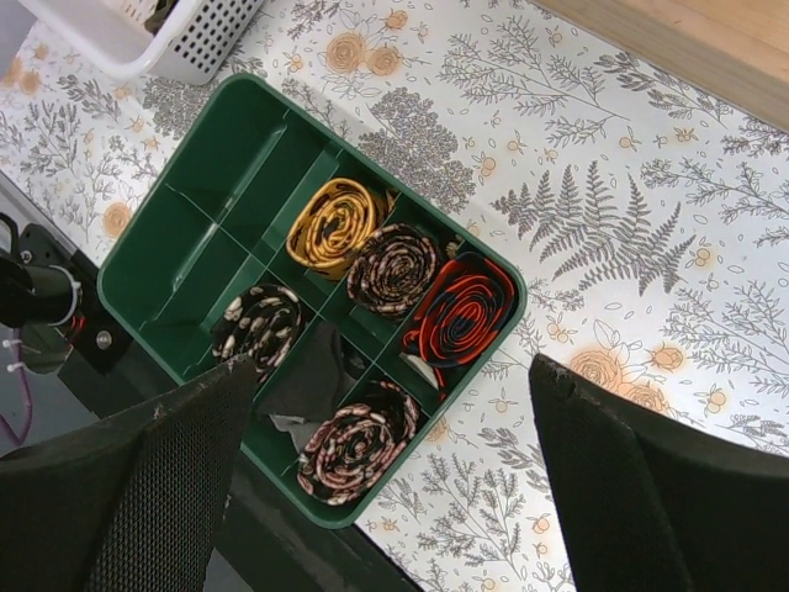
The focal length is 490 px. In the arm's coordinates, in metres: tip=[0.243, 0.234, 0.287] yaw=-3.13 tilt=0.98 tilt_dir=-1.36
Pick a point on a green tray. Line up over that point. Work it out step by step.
Green tray: pixel (234, 222)
Where the gripper would land: (475, 350)
Gap right in the picture ≈ -0.208 m
Gap up in the picture ≈ 0.108 m
Picture right, in the arm's axes = (cos(yaw), sin(yaw)) = (cos(-3.13), sin(-3.13)) = (-1.000, -0.012)
Picture up, in the arm's axes = (-sin(yaw), cos(yaw)) = (0.012, -1.000)
Move = gap right × picture right + gap up × picture up = -0.208 × (-1.000, -0.012) + 0.108 × (0.012, -1.000) = (0.209, -0.106) m
Goal = tip + move = (0.243, 0.234) + (0.209, -0.106) = (0.452, 0.128) m
Distance to move = √(0.209² + (-0.106)²) = 0.234 m
Lined up to begin with (within 0.02 m)? 0.234 ≥ 0.02, so no
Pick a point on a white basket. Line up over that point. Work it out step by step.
White basket: pixel (201, 30)
Where the gripper would land: (475, 350)
Gap right in the picture ≈ -0.237 m
Gap up in the picture ≈ 0.281 m
Picture right, in the arm's axes = (cos(yaw), sin(yaw)) = (cos(-3.13), sin(-3.13)) = (-1.000, -0.012)
Picture up, in the arm's axes = (-sin(yaw), cos(yaw)) = (0.012, -1.000)
Move = gap right × picture right + gap up × picture up = -0.237 × (-1.000, -0.012) + 0.281 × (0.012, -1.000) = (0.240, -0.278) m
Goal = tip + move = (0.243, 0.234) + (0.240, -0.278) = (0.483, -0.044) m
Distance to move = √(0.240² + (-0.278)²) = 0.367 m
Lined up to begin with (within 0.02 m)? 0.367 ≥ 0.02, so no
